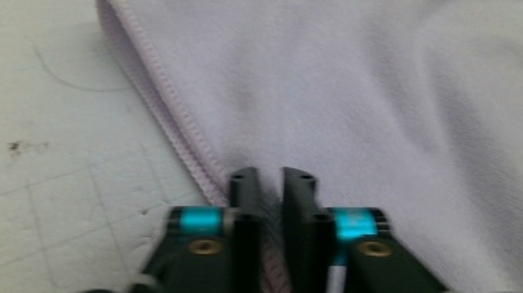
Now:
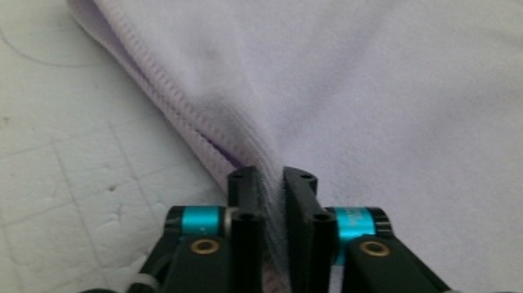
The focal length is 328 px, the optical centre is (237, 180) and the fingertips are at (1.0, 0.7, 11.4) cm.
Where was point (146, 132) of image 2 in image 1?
[177, 155]
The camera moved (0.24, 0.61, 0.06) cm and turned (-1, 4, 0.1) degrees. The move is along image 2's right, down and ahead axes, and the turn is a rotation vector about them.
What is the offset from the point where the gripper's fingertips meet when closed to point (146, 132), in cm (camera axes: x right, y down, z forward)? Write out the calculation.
In image 1: (177, 155)
Lens distortion: small
With the camera's turn undone = (177, 155) rotated by (1, -4, -0.1) degrees = (153, 149)
Shift in y = 149 − 132 = 17 px
Pixels from centre = 149 − 180 = -31 px
Depth = (focal length × move down − pixels from centre × move ahead) / shift = (328 × 0.61 − (-31) × 0.06) / 17 = (200.08 − (-1.86)) / 17 = 201.94 / 17 = 11.9 cm
Right of the camera = (x − centre x) × depth / focal length = (146 − 237) × 11.9 / 328 = -3.3 cm
Down from the camera = (y − centre y) × depth / focal length = (132 − 180) × 11.9 / 328 = -1.7 cm
From the fingertips = (right, down, depth) − fingertips = (-3.3, -1.7, 11.9) − (1.0, 0.7, 11.4) = (-4.3, -2.4, 0.5) cm
Between the fingers? no
